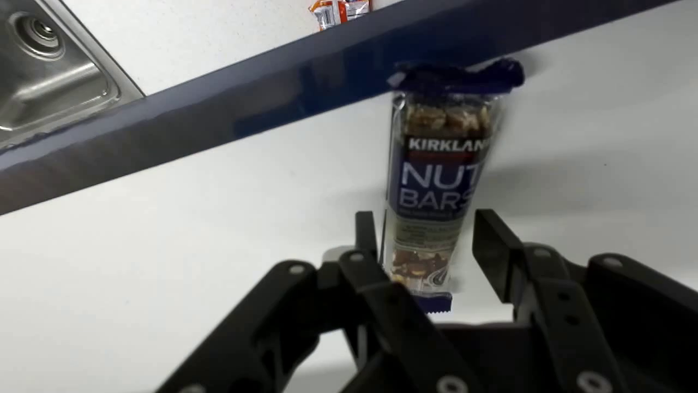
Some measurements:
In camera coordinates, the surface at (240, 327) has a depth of 3.6 in.
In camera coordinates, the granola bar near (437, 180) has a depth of 6.0 in.
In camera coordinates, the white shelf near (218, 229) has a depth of 7.9 in.
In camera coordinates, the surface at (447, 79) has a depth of 5.2 in.
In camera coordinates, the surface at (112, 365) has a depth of 13.2 in.
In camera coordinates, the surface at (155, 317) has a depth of 10.7 in.
